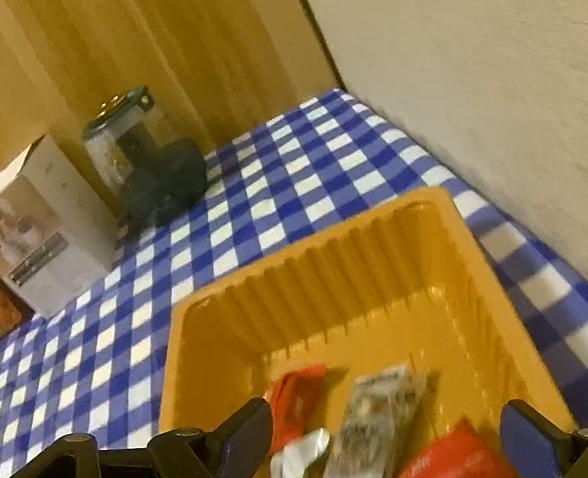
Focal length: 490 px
Work out how far the grey packet located at 375,435 is from the camera's viewpoint. Roughly 25.0 centimetres
Tell me the distance from the camera to the tray located at 322,261. Roughly 34.2 centimetres
If I'm looking through this camera, how far away is the point at 246,432? Roughly 10.9 centimetres
Depth of the point at 499,188 from the viewer? Roughly 36.2 centimetres
Along the viewing direction, how far away is the point at 178,471? Roughly 7.8 centimetres
Hey, which is nearer the camera, the point at 289,198 or the point at 419,162? The point at 419,162
